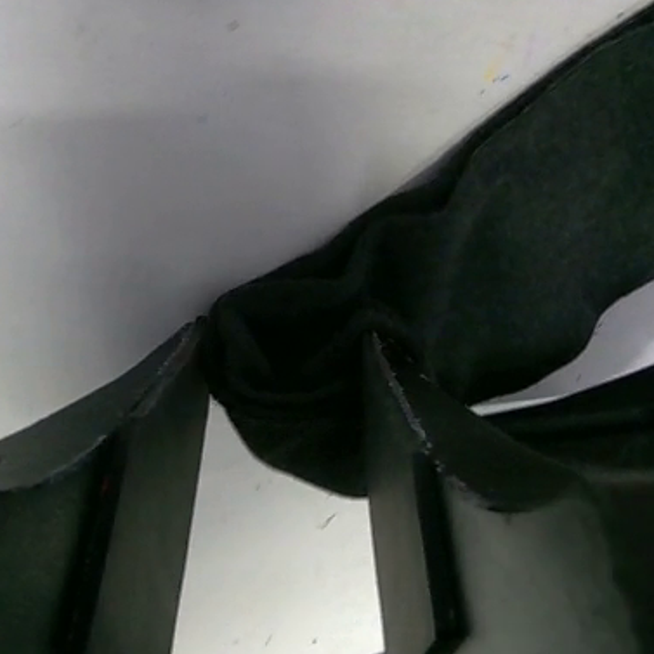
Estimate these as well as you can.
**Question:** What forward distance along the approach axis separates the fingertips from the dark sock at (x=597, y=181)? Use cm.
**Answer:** 5.0

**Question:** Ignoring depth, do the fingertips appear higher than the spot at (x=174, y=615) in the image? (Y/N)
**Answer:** Y

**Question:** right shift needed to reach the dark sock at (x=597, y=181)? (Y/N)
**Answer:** Y

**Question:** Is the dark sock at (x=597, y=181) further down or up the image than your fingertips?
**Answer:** up

